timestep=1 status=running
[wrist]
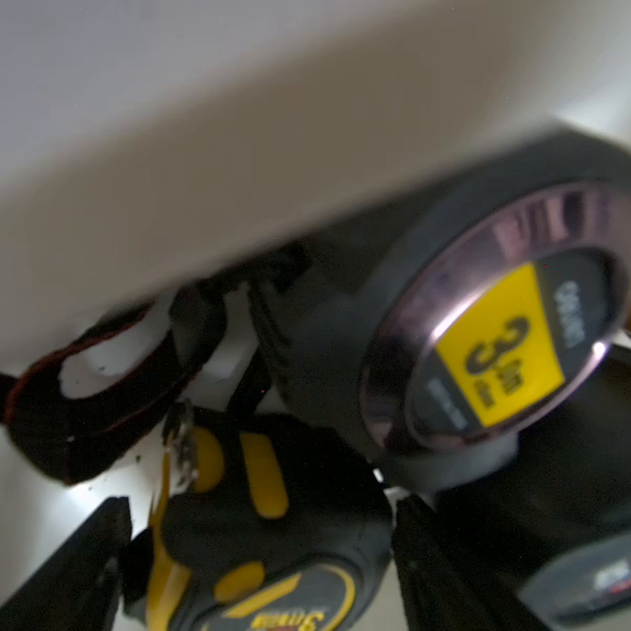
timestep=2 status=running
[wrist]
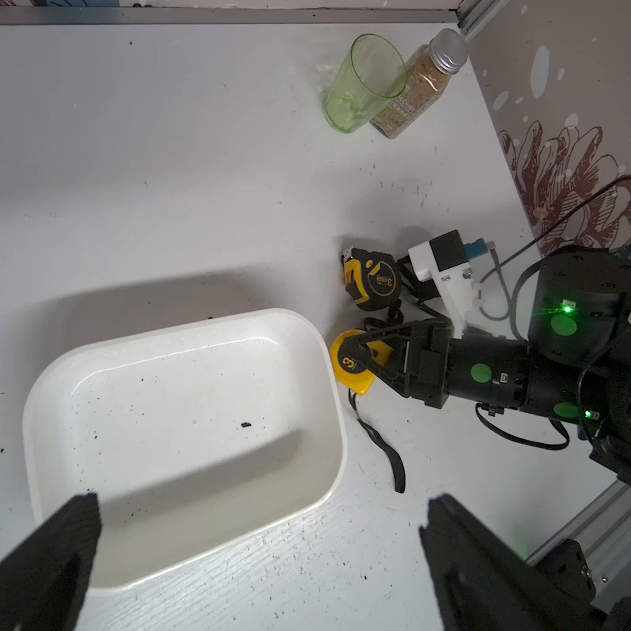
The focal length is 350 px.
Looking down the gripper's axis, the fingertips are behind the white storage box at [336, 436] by 17.8 centimetres.
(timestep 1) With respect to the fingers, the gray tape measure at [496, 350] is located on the right.
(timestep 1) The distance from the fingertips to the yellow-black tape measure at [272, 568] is 2.2 centimetres.
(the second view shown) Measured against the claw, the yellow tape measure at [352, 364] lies right.
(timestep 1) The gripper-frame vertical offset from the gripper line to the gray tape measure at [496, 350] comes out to 6.0 centimetres up.
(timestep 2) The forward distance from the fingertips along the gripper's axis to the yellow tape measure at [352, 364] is 24.6 centimetres.
